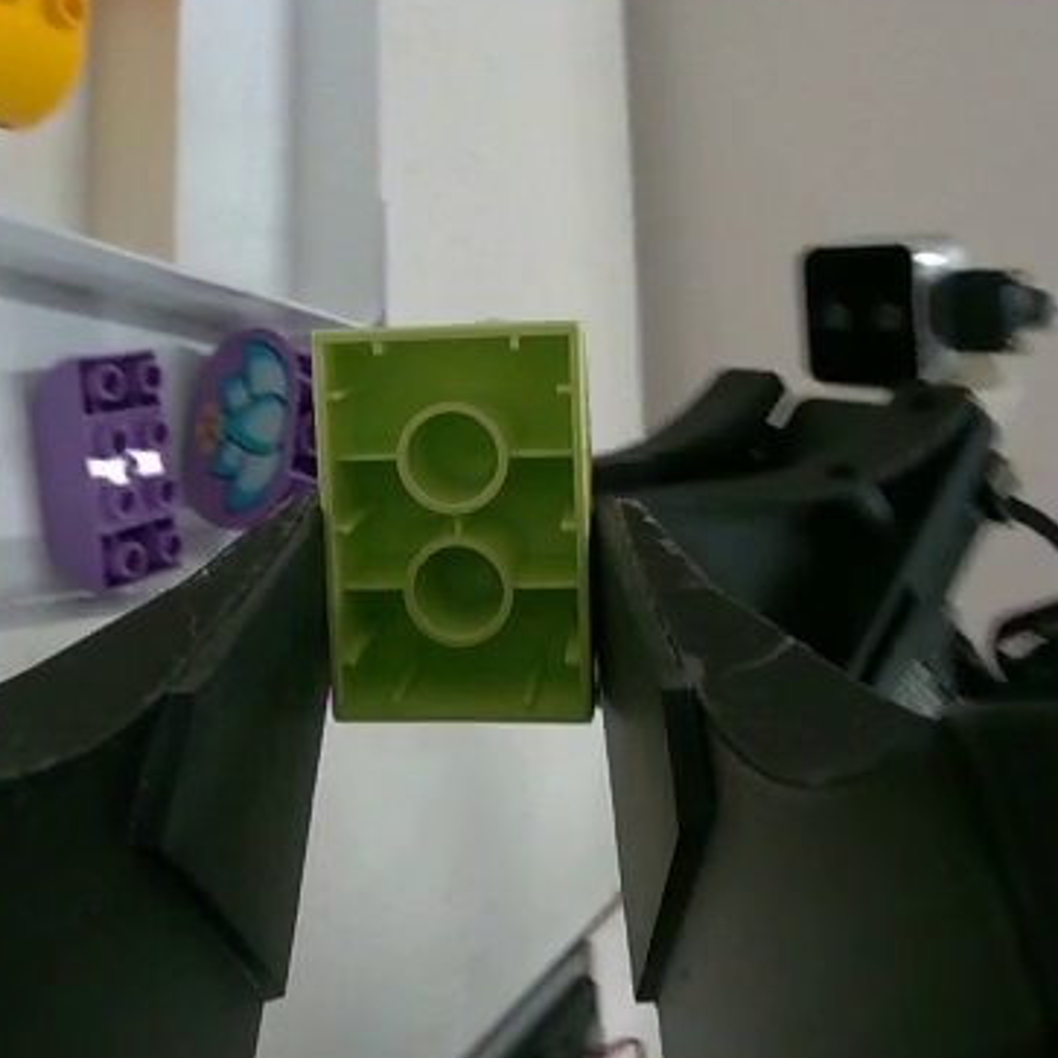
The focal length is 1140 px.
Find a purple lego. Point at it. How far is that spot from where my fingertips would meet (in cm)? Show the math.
Where the fingertips would meet: at (483, 519), depth ≈ 14.9 cm
Purple lego: at (109, 496), depth ≈ 29.8 cm
Ahead = object depth − fingertip depth = 29.8 − 14.9 = 14.9 cm
Right of the fingertips ≈ -10.4 cm
Down from the fingertips ≈ 1.0 cm
Distance = √(ahead² + right² + down²) = √(14.9² + (-10.4)² + 1.0²) = 18.2 cm
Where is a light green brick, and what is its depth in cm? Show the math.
Location: (447, 429)
Edges: (449, 326), (458, 717)
Size in pixels = √((458 − 449)² + (717 − 326)²) = 391 px
Actual size ≈ 4.6 cm
Distance from the camera = focal length × actual size / size in pixels = 1140 × 4.6 / 391 = 13.4 cm
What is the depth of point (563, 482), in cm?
13.4
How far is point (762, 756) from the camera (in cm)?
6.6
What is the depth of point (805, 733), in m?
0.07
